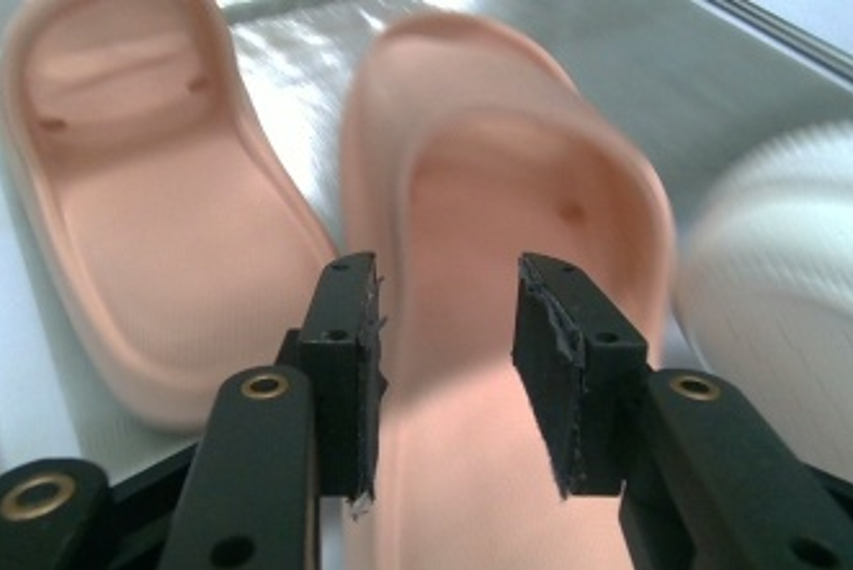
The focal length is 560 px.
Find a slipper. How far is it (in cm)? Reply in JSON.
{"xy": [186, 248], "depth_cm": 18.5}
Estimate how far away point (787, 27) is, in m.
0.368
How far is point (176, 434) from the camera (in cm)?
17.9
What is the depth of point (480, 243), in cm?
19.6
